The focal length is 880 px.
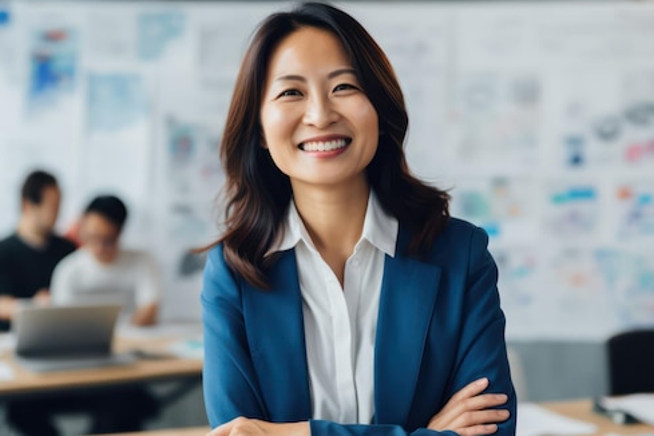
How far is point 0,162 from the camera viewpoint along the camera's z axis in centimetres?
509

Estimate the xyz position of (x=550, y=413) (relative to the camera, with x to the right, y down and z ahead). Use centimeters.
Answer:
(64, 56, 251)

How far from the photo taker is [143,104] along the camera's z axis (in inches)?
199

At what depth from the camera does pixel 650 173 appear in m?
4.85

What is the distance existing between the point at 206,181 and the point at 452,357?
3676 millimetres

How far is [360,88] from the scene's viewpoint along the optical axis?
1.51 m

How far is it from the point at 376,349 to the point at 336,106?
1.37ft

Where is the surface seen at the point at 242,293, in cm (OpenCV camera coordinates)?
(-15, 13, 155)

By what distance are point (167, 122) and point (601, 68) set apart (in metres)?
2.45

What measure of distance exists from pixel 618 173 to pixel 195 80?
95.8 inches

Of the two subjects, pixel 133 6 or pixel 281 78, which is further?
pixel 133 6

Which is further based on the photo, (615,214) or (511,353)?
(615,214)

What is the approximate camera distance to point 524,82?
4.95m

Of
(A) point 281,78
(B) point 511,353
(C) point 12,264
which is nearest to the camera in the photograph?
(A) point 281,78

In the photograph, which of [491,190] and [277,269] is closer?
[277,269]

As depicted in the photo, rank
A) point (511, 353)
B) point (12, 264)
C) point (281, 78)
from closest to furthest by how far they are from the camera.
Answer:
1. point (281, 78)
2. point (511, 353)
3. point (12, 264)

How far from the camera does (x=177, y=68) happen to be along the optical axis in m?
5.06

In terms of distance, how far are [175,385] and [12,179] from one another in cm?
165

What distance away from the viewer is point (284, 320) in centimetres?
152

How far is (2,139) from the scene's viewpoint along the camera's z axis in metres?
5.10

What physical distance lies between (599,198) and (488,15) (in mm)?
1194

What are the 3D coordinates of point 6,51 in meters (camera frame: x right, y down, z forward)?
(-1.85, -0.96, 5.09)

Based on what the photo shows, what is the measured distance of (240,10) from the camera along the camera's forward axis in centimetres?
506
